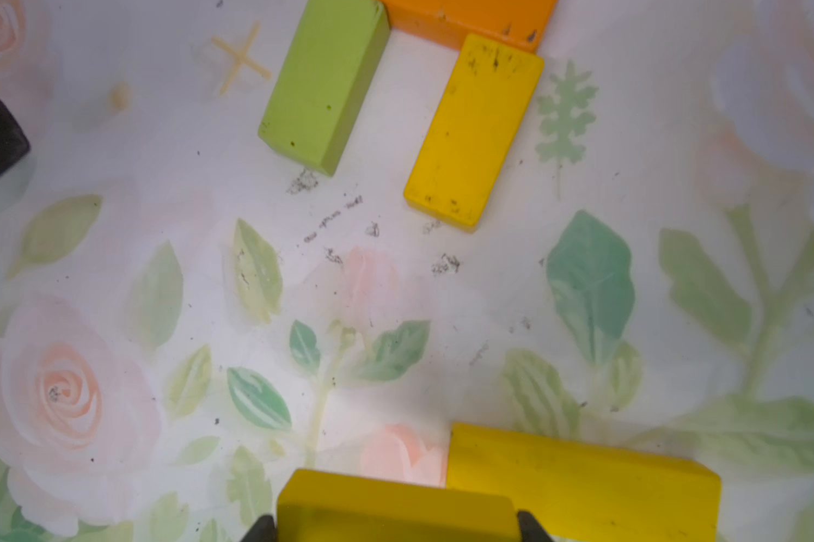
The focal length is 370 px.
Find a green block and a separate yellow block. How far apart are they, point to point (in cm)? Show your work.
Green block: pixel (343, 27), depth ≈ 13.6 cm
Separate yellow block: pixel (495, 77), depth ≈ 12.8 cm
Difference in the image plane ≈ 5.9 cm
Depth difference = 13.6 - 12.8 = 0.8 cm
Total distance = √(difference in the image plane² + depth difference²) = √(5.9² + 0.8²) = 6.0 cm
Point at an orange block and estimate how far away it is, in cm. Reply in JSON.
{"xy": [441, 9], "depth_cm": 13.1}
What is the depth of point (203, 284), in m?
0.17
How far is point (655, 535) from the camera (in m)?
0.13
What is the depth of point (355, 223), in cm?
15.4
